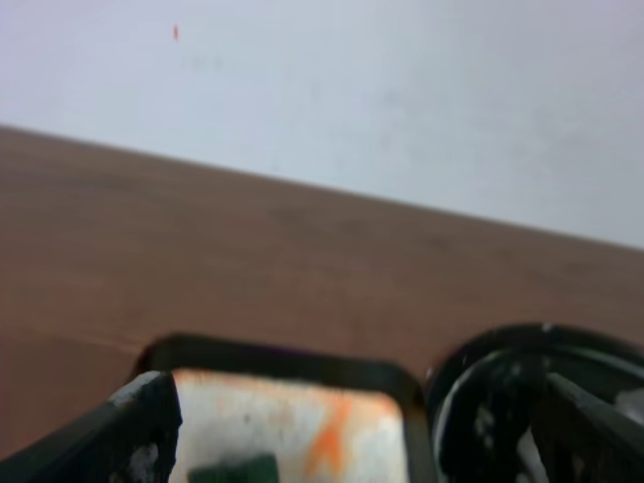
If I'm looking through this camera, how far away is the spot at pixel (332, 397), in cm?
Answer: approximately 32.4 cm
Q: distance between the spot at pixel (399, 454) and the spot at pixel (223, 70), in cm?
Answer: approximately 46.4 cm
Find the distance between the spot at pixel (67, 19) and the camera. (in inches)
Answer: approximately 20.5 in
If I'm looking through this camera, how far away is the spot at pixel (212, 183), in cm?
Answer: approximately 59.2 cm
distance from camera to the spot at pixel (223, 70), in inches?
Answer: approximately 21.2 in
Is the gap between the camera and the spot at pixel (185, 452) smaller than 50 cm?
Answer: yes
